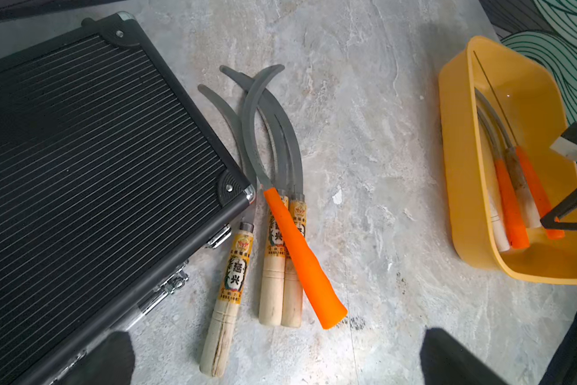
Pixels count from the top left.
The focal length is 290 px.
Determine whether the black ribbed case near 21,176 is within 400 millimetres of the end-effector fingertips.
Answer:
yes
